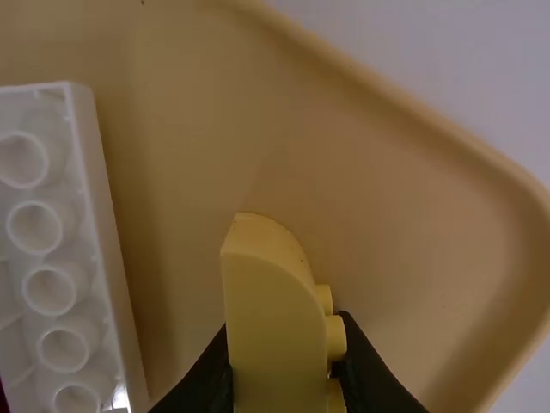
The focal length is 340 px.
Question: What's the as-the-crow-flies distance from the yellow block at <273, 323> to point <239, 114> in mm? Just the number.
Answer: 51

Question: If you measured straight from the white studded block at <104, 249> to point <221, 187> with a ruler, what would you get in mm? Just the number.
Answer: 32

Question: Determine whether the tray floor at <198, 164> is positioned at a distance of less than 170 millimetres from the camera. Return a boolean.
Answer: True

